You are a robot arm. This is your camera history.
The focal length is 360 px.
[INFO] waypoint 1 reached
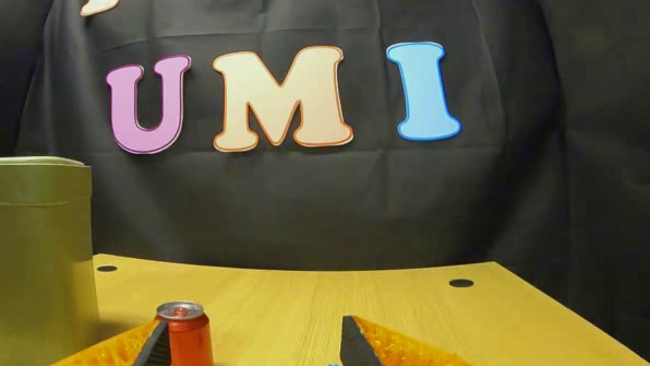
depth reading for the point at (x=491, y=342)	395 mm
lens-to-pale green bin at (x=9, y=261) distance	228 mm
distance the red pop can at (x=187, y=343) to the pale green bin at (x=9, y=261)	200 mm
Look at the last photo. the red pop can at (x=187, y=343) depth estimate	295 mm
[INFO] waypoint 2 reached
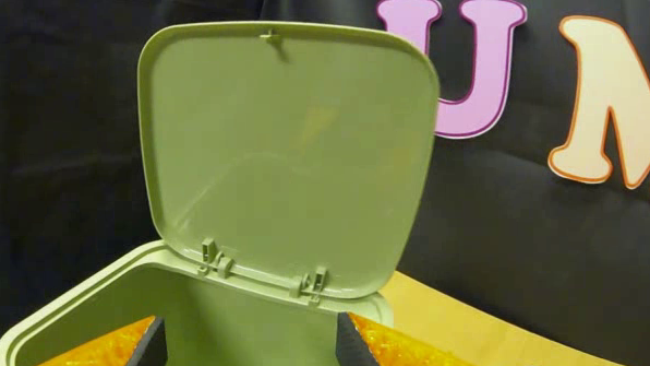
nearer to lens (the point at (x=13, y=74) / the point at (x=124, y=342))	the point at (x=124, y=342)
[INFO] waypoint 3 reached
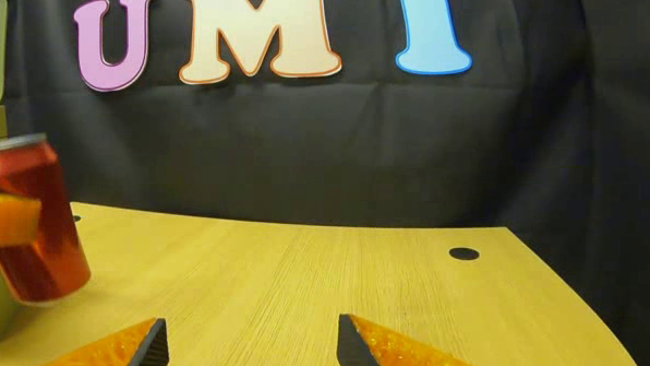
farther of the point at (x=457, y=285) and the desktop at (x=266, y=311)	the point at (x=457, y=285)
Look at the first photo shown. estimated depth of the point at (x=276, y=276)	763 mm
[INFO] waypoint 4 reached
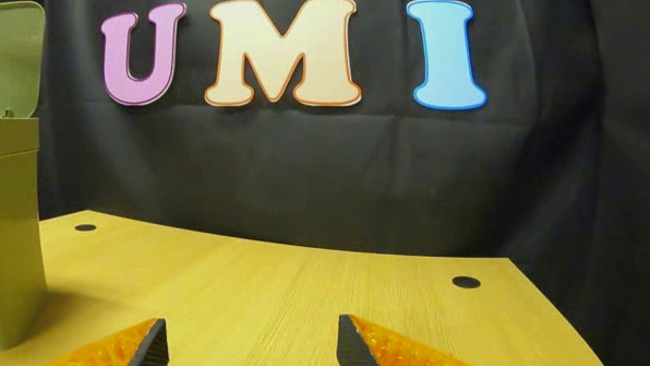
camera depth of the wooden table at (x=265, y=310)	436 mm
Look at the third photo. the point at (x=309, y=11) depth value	655 mm
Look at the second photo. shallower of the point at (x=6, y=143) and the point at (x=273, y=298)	the point at (x=273, y=298)
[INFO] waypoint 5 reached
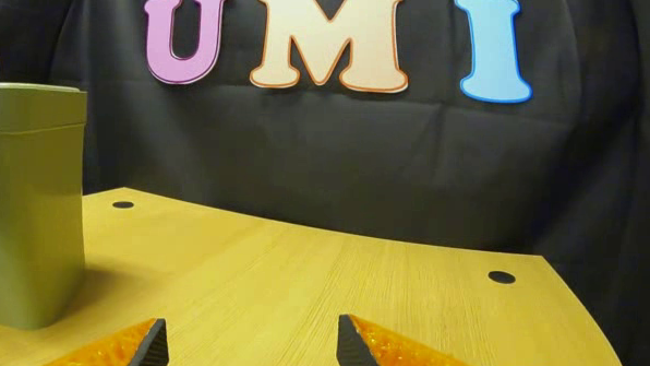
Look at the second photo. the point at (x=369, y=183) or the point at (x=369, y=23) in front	the point at (x=369, y=183)
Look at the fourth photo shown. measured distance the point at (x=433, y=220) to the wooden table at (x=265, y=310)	427 mm
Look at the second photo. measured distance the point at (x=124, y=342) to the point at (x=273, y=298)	133 mm
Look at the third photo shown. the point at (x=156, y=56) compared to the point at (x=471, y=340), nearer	the point at (x=471, y=340)
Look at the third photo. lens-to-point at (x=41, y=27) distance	726 mm
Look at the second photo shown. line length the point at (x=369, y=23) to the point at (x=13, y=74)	734 mm
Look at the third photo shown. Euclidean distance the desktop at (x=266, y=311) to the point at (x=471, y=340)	227 mm
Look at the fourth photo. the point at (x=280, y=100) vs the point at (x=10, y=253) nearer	the point at (x=10, y=253)
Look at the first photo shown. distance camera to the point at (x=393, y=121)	821 mm
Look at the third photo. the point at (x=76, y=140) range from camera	780 mm
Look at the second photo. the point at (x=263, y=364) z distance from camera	275 mm
